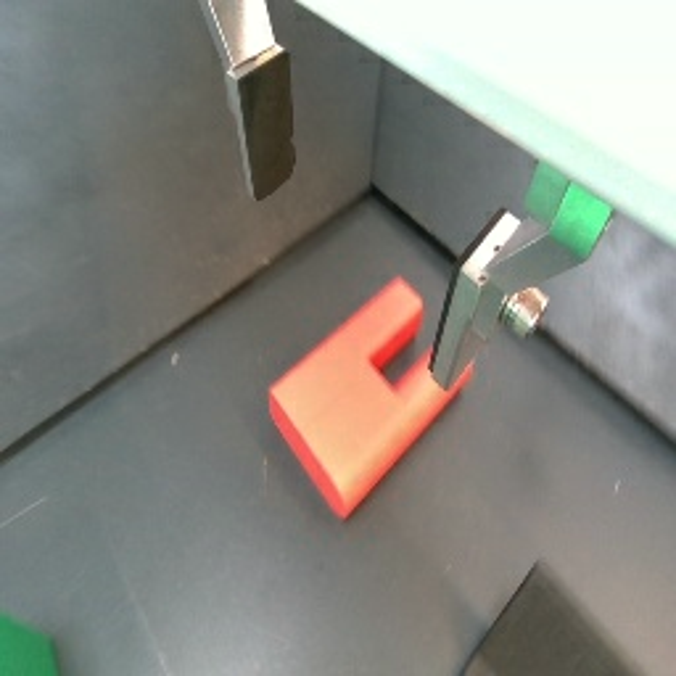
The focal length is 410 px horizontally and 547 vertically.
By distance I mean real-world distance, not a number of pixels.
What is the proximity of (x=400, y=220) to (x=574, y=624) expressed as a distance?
0.230 meters

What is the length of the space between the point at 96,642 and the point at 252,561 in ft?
0.230

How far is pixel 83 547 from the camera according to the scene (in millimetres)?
197

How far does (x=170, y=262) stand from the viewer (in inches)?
9.90

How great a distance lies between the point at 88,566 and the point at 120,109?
0.605ft

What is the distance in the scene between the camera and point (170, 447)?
8.84 inches

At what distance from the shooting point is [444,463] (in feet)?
0.741

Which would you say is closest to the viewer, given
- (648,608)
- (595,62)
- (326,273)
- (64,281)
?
(595,62)

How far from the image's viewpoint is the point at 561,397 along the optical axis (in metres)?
0.249

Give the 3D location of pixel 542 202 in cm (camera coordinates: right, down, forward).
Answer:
(4.4, -2.1, 8.5)

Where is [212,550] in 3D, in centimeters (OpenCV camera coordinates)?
(-5.7, 7.7, 19.9)

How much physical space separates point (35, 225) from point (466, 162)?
0.885 feet

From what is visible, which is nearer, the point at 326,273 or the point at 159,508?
the point at 159,508

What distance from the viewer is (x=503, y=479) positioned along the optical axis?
0.222 meters

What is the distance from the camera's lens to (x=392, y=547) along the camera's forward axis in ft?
0.664

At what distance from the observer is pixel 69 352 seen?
22.5 cm

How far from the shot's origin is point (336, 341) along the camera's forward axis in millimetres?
234

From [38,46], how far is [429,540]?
0.278 meters

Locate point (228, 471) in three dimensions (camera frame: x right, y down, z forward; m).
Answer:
(-0.054, 0.053, 0.219)

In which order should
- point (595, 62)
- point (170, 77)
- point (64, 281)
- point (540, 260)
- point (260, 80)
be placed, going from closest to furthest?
point (595, 62) < point (540, 260) < point (260, 80) < point (64, 281) < point (170, 77)

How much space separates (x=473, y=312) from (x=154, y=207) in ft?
0.679

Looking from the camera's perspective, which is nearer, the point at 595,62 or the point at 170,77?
the point at 595,62

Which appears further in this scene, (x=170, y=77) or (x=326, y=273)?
(x=326, y=273)
